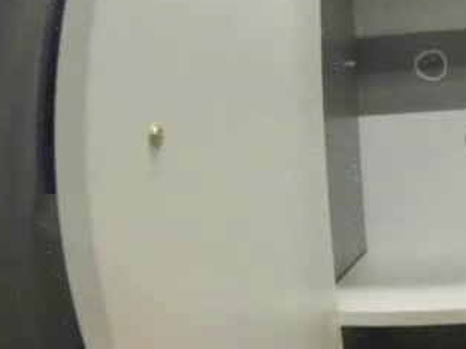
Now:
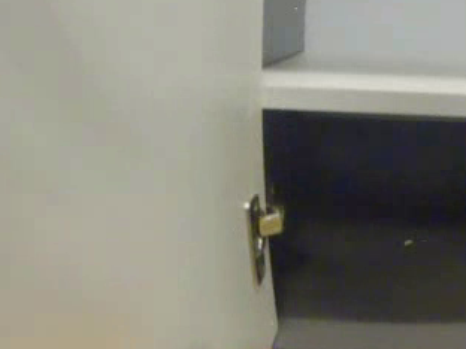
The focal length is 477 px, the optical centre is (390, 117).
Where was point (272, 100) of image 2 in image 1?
[348, 319]
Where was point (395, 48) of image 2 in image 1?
[444, 233]
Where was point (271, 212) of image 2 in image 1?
out of view
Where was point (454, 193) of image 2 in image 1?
out of view
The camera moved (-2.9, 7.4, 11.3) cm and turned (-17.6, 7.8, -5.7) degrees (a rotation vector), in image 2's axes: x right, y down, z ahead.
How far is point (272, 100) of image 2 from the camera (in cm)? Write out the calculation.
In image 1: (348, 319)
Lens distortion: too large to triangulate
Depth by eye ≈ 27.9 cm
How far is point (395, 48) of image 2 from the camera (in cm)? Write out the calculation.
In image 1: (444, 233)
Lens distortion: too large to triangulate
Depth by eye ≈ 54.7 cm
